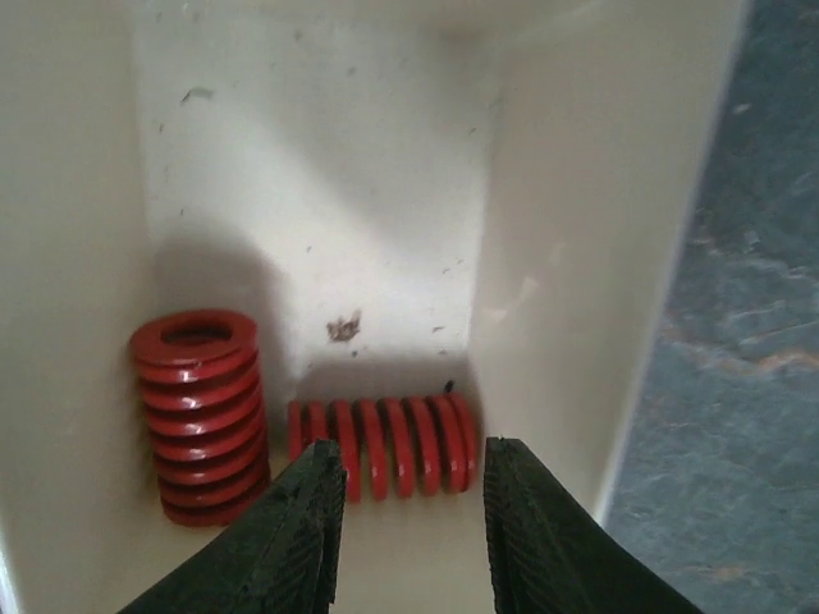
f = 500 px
The camera sees the red spring at (195,357) at a depth of 11.6 cm.
End to end, the red spring at (195,357) spans about 5.7 cm.
